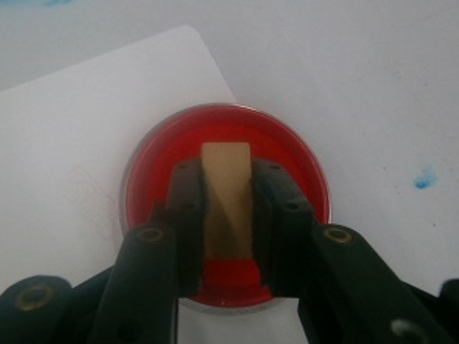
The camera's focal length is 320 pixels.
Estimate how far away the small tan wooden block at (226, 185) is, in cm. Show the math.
Physical size ~ 3.4 cm
Endpoints: (225, 144), (230, 258)
Size in the image = sqrt((230 - 225)**2 + (258 - 144)**2) = 114 px
Depth = focal length * physical size / size in the image = 320 * 3.4 / 114 = 9.5 cm
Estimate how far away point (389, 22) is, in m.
0.166
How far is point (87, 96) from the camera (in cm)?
13.8
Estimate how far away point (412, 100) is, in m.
0.154
